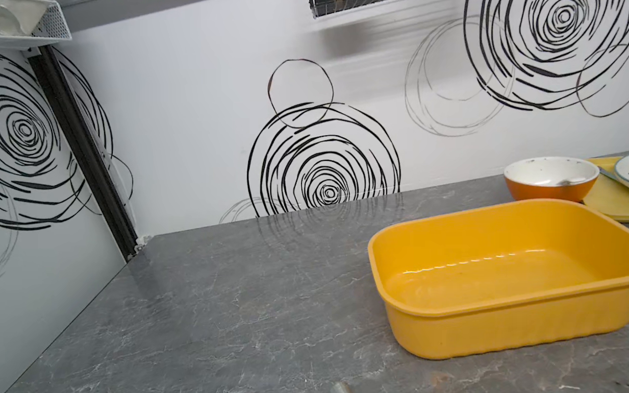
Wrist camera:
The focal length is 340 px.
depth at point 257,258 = 55.4 cm
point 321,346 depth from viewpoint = 34.9 cm
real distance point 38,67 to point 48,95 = 4.3 cm
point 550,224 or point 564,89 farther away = point 564,89
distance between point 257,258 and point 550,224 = 41.0 cm
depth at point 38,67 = 62.9 cm
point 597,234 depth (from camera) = 33.9 cm
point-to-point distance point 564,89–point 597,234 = 42.2 cm
